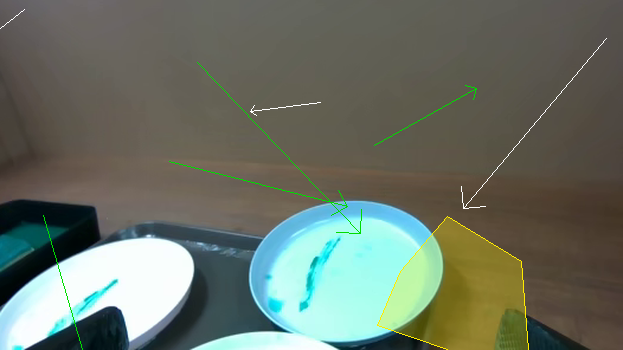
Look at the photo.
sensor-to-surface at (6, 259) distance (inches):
17.2
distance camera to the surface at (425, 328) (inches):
12.2
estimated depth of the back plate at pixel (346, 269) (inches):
15.0
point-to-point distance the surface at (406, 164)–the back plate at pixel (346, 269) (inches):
11.4
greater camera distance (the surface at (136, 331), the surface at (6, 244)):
surface at (6, 244)
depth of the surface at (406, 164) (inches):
24.5
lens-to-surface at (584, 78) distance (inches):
19.3
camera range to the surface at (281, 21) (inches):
23.4
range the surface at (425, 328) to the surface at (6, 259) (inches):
18.2
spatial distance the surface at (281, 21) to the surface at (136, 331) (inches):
18.4
